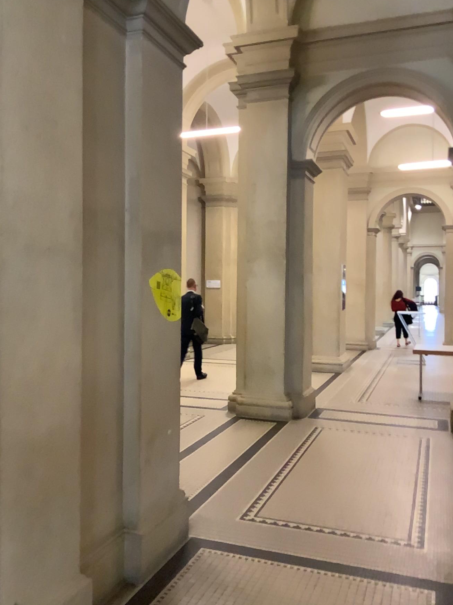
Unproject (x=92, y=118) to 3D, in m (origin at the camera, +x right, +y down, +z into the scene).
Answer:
(-0.67, -0.91, 2.74)

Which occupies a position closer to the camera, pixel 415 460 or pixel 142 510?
pixel 142 510

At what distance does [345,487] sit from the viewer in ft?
14.6

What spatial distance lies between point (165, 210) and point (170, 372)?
3.29 ft

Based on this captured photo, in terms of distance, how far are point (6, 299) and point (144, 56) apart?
1762 millimetres

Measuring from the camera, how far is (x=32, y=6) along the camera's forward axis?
86.6 inches

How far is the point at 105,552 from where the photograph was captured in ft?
9.70

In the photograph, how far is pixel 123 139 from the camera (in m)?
3.07

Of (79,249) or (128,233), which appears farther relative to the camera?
(128,233)

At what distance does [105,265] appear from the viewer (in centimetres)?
293

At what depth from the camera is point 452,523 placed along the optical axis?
379 cm

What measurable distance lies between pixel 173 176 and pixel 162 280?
66cm

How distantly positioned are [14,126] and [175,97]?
150cm

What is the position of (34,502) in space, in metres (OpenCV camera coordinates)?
(-0.78, 0.82, 2.29)

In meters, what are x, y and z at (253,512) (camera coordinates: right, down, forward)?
(0.20, 1.51, 4.00)

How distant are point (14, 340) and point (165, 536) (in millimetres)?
1824

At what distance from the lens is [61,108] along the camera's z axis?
2392mm

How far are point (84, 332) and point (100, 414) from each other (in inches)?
19.4

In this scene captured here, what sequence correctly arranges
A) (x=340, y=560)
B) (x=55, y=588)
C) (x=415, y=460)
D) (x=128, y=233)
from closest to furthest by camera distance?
(x=55, y=588), (x=128, y=233), (x=340, y=560), (x=415, y=460)

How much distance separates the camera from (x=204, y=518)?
12.8ft

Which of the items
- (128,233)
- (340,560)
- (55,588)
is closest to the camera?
(55,588)

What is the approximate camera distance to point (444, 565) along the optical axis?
329cm
